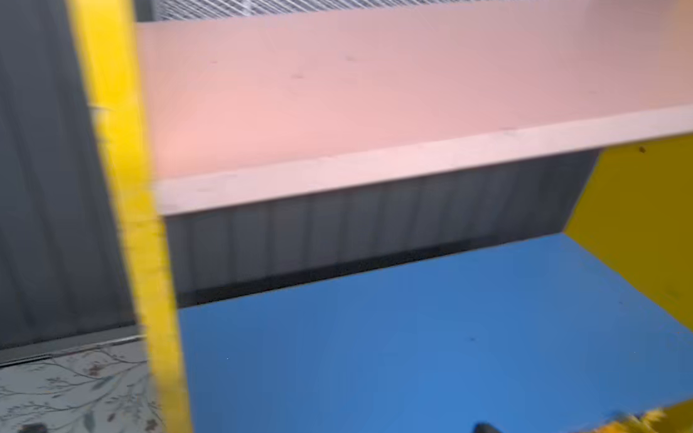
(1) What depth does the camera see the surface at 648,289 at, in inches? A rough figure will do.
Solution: Approximately 21 inches
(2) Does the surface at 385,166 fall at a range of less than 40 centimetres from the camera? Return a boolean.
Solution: True
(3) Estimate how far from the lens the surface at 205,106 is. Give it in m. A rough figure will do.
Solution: Approximately 0.17 metres
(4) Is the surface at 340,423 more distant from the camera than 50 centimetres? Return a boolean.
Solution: False
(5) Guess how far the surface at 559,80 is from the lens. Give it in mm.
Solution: Approximately 223 millimetres
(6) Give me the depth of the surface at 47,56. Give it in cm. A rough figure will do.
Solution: Approximately 36 centimetres
